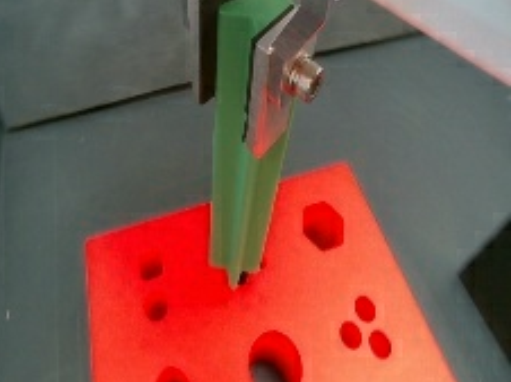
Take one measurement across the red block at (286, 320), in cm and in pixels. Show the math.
Real span ≈ 23.4 cm
Edge pixels: (92, 330), (422, 314)
Span in pixels = √((422 - 92)² + (330 - 314)²) = 330 px
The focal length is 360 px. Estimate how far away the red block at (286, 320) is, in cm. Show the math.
Depth = focal length · real span / span in pixels = 360 · 23.4 / 330 = 25.5 cm
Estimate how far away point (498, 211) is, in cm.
35.5
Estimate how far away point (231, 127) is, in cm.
14.9
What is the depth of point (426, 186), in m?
0.368
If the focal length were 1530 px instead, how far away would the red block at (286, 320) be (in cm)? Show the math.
Depth = focal length · real span / span in pixels = 1530 · 23.4 / 330 = 108.5 cm
